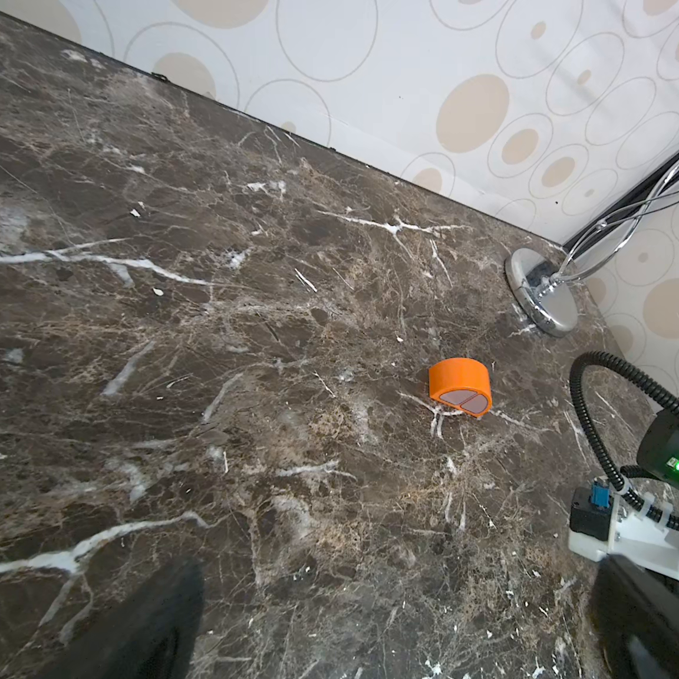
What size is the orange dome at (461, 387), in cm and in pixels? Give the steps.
Real span ≈ 5.8 cm
Edges: (429, 387), (490, 387)
Apparent span = 490 - 429 = 61 px
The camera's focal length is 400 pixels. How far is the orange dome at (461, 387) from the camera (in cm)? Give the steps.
Distance = focal length * real span / apparent span = 400 * 5.8 / 61 = 38.0 cm
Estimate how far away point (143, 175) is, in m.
0.304
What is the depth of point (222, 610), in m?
0.209
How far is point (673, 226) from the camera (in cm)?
74.5
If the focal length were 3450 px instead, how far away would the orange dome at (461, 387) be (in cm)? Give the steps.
Distance = focal length * real span / apparent span = 3450 * 5.8 / 61 = 328.0 cm
